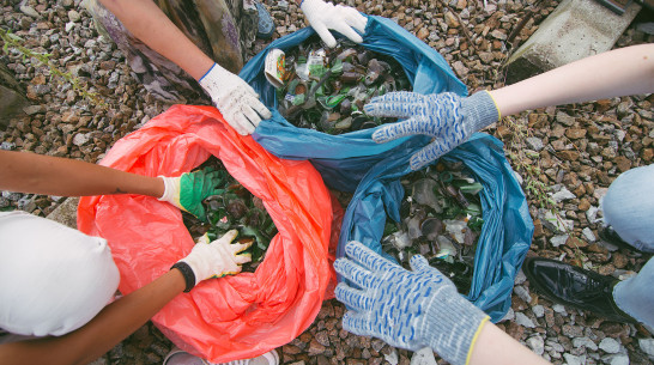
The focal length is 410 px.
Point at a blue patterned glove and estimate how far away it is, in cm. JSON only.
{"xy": [433, 120], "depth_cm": 74.6}
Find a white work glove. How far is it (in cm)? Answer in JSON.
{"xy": [213, 259], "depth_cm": 83.4}
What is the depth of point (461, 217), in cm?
88.5
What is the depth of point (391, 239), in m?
0.88
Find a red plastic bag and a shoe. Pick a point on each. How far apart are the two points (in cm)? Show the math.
Red plastic bag: pixel (169, 239), depth ≈ 88.9 cm
Shoe: pixel (575, 287), depth ≈ 87.6 cm
Gap in the image plane ≈ 88.0 cm
Depth gap = 88.9 - 87.6 = 1.3 cm
Total distance = sqrt(gap in the image plane^2 + depth gap^2) = sqrt(88.0^2 + 1.3^2) = 88.0 cm
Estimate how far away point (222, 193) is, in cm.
94.3
